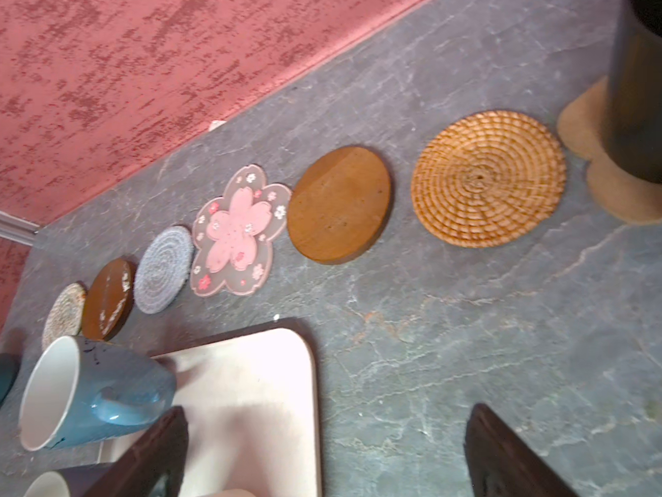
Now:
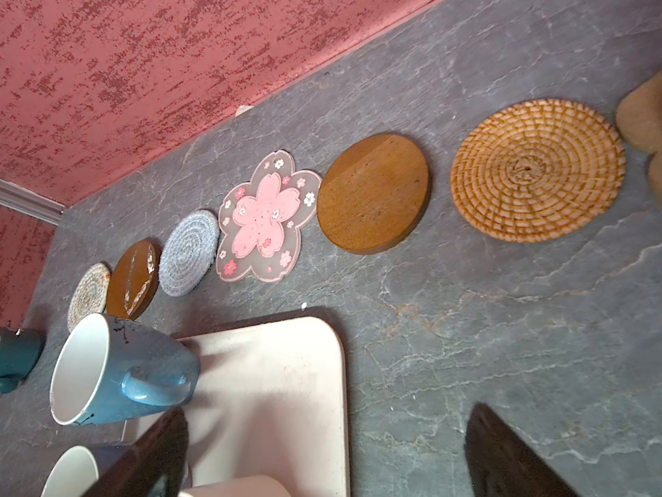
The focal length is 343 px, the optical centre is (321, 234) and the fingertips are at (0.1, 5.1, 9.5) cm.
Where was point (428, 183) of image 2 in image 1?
[390, 193]
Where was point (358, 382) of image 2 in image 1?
[328, 390]
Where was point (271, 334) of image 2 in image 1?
[245, 347]
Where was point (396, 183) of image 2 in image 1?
[360, 194]
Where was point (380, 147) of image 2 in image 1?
[346, 159]
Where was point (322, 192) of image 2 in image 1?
[291, 204]
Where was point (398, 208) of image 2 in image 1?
[362, 218]
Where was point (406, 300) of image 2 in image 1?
[372, 308]
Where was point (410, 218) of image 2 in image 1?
[374, 227]
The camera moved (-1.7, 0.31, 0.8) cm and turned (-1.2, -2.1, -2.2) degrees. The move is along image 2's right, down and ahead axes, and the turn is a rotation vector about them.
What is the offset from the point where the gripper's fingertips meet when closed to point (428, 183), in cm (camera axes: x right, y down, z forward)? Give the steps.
Same point in image 1: (390, 193)
Lens distortion: small
Without the rotation = (390, 193) rotated by (1.2, 2.1, 2.2) degrees = (405, 188)
Parallax in x = 405 - 428 = -23 px
Pixels from centre = 405 - 321 = 84 px
Depth = (focal length * move right - pixels from centre * move ahead) / parallax = (343 * (-1.7) - 84 * 0.8) / (-23) = (-583.1 - 67.2) / (-23) = -650.3 / (-23) = 28.3 cm
Right of the camera: about 8.8 cm
Down from the camera: about -4.0 cm
Offset = (right, down, depth) - fingertips = (8.8, -4.0, 28.3) - (0.1, 5.1, 9.5) = (8.7, -9.1, 18.8) cm
Would closing now pinch that exact spot? no
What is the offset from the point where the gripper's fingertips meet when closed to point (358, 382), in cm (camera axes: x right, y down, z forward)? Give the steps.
Same point in image 1: (328, 390)
Lens distortion: small
Without the rotation = (328, 390) rotated by (1.2, 2.1, 2.2) degrees = (335, 382)
Parallax in x = 335 - 358 = -23 px
Pixels from centre = 335 - 321 = 14 px
Depth = (focal length * move right - pixels from centre * move ahead) / parallax = (343 * (-1.7) - 14 * 0.8) / (-23) = (-583.1 - 11.2) / (-23) = -594.3 / (-23) = 25.8 cm
Right of the camera: about 2.7 cm
Down from the camera: about 10.4 cm
Offset = (right, down, depth) - fingertips = (2.7, 10.4, 25.8) - (0.1, 5.1, 9.5) = (2.6, 5.3, 16.3) cm
Would closing now pinch that exact spot? no
